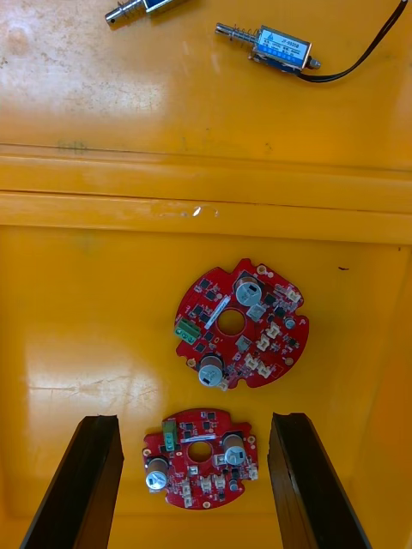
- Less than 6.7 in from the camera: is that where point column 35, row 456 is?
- Nope
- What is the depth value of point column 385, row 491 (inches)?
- In this image, the depth of point column 385, row 491 is roughly 10.2 in.
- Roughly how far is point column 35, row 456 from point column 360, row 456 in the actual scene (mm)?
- Point column 35, row 456 and point column 360, row 456 sit about 272 mm from each other.
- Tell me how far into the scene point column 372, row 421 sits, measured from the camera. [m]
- Seen from the camera, point column 372, row 421 lies at a depth of 0.273 m.
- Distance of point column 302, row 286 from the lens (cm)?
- The distance between the lens and point column 302, row 286 is 23.8 cm.
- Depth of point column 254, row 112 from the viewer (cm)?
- Point column 254, row 112 appears at a camera distance of 20.2 cm.
